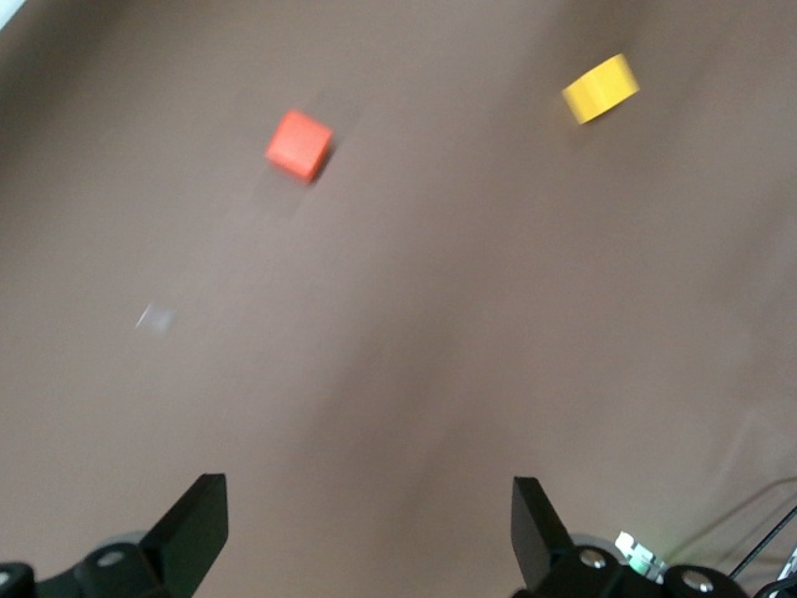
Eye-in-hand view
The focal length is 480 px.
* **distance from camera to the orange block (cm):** 50.2
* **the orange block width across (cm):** 5.6
